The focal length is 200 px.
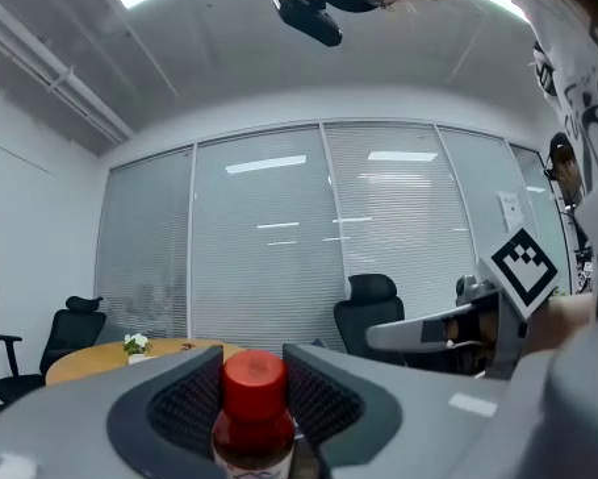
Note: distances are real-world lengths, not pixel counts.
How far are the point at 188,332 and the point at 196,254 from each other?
22.87 inches

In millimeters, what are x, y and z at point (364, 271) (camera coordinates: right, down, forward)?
(450, 214, 1343)

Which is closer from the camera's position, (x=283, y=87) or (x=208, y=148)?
(x=208, y=148)

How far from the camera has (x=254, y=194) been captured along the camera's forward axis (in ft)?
4.762

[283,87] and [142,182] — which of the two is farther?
[283,87]

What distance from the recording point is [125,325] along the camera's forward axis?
45.71 inches

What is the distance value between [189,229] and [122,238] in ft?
2.378

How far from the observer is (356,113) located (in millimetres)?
1650

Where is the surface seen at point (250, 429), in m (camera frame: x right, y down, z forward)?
(-0.022, 0.109, 0.083)

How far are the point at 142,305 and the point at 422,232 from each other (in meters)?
2.249

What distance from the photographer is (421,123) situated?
1670 mm

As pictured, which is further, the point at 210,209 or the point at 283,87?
the point at 283,87

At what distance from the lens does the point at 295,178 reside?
149.1 cm

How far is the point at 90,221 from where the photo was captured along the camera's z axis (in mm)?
1293

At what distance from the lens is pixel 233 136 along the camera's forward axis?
5.115ft

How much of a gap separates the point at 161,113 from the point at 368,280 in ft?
8.254

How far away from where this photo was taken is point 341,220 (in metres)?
1.417
